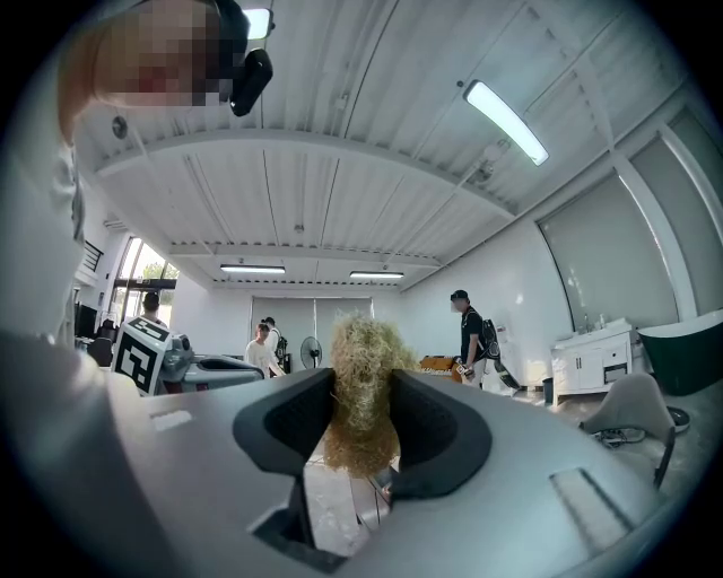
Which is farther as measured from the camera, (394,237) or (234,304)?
(234,304)

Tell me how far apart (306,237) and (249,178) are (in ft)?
4.068

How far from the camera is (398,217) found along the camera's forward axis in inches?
90.59

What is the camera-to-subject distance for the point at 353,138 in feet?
3.967

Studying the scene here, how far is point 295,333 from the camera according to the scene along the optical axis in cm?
410.3

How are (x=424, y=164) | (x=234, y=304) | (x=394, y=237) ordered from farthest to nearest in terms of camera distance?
(x=234, y=304)
(x=394, y=237)
(x=424, y=164)

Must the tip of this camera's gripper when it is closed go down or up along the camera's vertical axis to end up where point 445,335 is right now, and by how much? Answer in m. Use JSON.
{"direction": "down", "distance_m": 1.067}

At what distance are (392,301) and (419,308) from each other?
2.841 ft

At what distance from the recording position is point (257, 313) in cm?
398.1

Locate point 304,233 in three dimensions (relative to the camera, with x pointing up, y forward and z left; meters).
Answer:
(0.801, 2.434, 0.906)

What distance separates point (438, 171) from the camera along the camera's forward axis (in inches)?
58.81

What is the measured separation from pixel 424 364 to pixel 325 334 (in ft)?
8.421

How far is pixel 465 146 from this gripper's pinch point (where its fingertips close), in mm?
2084

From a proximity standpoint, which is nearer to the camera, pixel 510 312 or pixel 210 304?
pixel 510 312

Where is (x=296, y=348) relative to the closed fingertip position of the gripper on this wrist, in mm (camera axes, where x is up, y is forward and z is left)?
(-1524, 3889, 1707)

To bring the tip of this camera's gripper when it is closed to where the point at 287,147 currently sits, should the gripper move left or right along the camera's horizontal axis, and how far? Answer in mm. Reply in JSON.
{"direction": "left", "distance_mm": 598}

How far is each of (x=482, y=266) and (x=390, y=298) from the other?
274.6 cm

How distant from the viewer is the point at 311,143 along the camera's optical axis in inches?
41.83

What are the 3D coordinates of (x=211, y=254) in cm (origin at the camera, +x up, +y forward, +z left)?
(52.2, 224.2, 252.7)

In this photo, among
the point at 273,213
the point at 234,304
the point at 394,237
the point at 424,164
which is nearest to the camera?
the point at 424,164

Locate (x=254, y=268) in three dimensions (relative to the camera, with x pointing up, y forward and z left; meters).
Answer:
(0.303, 2.581, 1.852)

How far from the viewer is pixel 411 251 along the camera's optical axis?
3.257 meters

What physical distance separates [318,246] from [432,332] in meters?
3.246

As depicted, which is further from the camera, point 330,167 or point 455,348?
point 455,348

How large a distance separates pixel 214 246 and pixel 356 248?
8.165ft

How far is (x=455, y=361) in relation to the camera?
3049mm

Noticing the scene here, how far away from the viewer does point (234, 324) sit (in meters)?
3.625
